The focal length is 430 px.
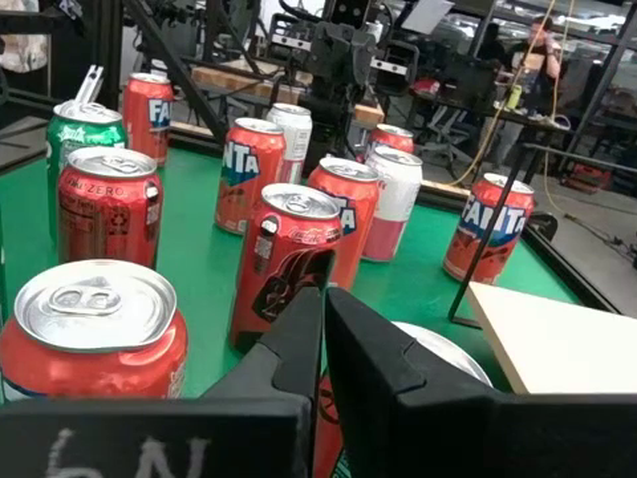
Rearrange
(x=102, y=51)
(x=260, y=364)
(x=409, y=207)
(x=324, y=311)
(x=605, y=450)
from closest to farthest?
(x=605, y=450) < (x=260, y=364) < (x=324, y=311) < (x=409, y=207) < (x=102, y=51)

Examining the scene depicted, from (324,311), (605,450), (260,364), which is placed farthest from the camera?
(324,311)

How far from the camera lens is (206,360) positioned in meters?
0.32

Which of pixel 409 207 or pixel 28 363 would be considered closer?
pixel 28 363

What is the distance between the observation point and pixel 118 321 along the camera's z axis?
0.445 ft

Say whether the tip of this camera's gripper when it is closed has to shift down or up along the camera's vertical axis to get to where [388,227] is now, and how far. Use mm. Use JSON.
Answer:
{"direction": "up", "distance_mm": 31}

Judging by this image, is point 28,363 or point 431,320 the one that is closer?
point 28,363

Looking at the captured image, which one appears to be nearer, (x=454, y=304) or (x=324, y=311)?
(x=324, y=311)

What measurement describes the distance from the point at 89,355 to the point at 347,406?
0.300ft

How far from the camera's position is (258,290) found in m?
0.29

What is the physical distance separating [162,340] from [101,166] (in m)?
0.16

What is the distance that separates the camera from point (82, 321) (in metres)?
0.13

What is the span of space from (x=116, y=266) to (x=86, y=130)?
0.24 meters

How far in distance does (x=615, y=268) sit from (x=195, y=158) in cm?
296.3

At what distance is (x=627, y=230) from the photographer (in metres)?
3.48

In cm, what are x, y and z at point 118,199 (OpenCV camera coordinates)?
(-12.1, -2.4, 25.3)

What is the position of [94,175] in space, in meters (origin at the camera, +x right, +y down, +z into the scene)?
(-0.136, -0.038, 0.252)

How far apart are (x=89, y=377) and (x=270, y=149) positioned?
0.35 m

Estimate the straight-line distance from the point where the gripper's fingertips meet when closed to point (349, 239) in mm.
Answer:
277

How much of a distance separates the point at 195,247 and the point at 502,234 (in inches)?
13.40

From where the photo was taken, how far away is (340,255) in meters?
0.39

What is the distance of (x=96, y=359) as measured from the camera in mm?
132

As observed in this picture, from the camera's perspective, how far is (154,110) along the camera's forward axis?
60.7 cm

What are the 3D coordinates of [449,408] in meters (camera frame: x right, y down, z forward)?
(0.013, 0.017, 0.044)

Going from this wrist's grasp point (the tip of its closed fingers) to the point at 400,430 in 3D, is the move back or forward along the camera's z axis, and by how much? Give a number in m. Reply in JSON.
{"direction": "back", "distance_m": 0.053}

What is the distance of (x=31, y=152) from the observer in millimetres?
577

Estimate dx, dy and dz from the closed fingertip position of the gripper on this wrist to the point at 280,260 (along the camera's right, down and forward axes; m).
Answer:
(-0.028, -0.004, 0.166)
